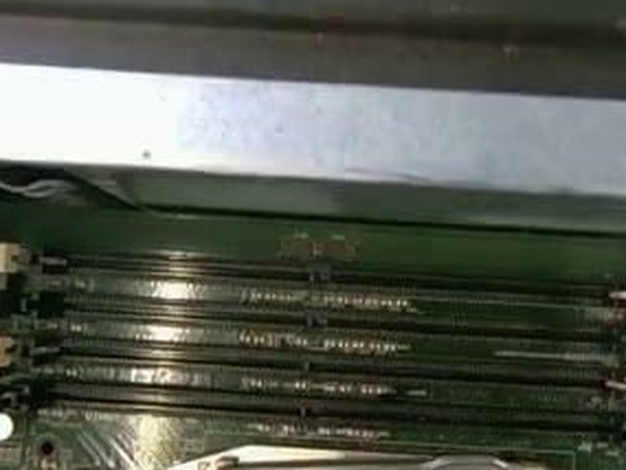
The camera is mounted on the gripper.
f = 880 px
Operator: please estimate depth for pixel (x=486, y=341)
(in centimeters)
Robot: 20.1 cm or so.
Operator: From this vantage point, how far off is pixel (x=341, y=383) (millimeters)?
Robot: Estimated at 204 mm.
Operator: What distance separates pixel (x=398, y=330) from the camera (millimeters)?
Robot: It's 203 mm away.
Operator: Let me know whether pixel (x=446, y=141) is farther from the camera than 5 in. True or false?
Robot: False
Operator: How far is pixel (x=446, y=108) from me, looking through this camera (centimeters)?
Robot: I'd say 5.7 cm.
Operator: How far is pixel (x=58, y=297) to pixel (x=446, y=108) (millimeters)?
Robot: About 166 mm.
